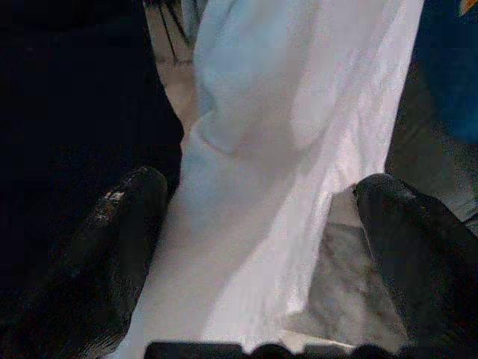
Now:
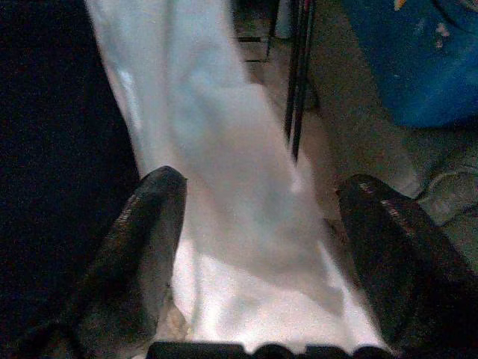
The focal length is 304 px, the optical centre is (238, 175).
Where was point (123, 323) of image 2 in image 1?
on the gripper
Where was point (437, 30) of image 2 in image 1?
out of view
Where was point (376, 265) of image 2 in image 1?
on the gripper
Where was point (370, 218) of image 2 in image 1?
on the gripper
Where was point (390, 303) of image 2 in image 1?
on the gripper
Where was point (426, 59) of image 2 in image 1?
out of view
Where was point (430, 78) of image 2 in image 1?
out of view
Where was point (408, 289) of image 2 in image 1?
on the gripper
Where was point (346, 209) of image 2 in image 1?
on the gripper
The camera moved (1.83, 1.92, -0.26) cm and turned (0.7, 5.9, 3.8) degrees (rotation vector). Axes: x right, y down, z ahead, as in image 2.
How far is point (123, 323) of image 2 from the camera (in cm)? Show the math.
Match in image 1: it moves with the camera, so can't triangulate
Depth ≈ 6.2 cm
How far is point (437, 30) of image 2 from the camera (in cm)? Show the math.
Match in image 1: out of view, so can't triangulate
Depth ≈ 37.3 cm
